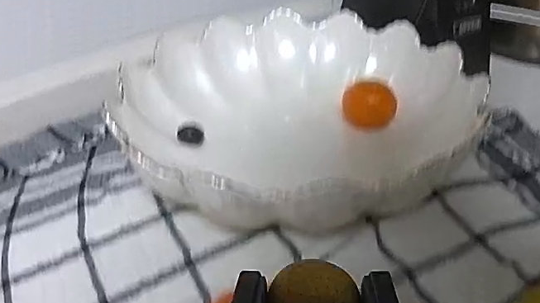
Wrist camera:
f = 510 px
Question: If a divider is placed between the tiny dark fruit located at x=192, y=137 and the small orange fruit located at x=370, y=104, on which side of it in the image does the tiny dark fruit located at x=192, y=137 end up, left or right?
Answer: left

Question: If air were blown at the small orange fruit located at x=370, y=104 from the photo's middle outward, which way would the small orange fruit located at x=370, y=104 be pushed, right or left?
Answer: right

